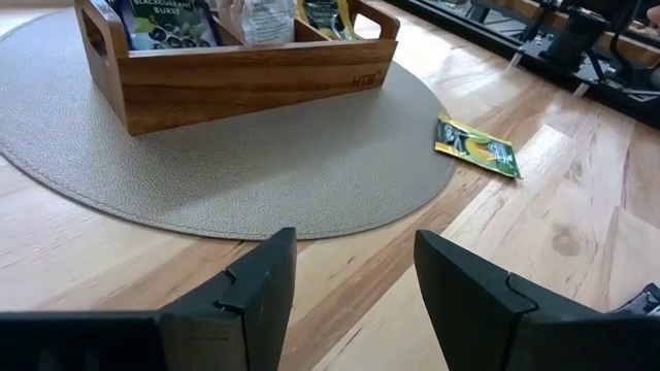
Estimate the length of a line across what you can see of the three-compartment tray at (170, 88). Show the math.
True span ≈ 24.5 cm
Edges: (90, 67), (388, 67)
Span in pixels = 388 - 90 = 298 px
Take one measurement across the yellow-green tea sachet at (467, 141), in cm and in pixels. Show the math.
True span ≈ 7.3 cm
Edges: (437, 131), (515, 159)
Span in pixels = √((515 - 437)² + (159 - 131)²) = 83 px
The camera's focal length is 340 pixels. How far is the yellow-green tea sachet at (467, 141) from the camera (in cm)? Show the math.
Distance = focal length · true span / span in pixels = 340 · 7.3 / 83 = 29.9 cm
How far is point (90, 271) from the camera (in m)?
0.14
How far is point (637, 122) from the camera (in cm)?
47.6
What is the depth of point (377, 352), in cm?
14.2
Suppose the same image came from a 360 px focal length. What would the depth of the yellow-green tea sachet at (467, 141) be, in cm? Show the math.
Distance = focal length · true span / span in pixels = 360 · 7.3 / 83 = 31.7 cm
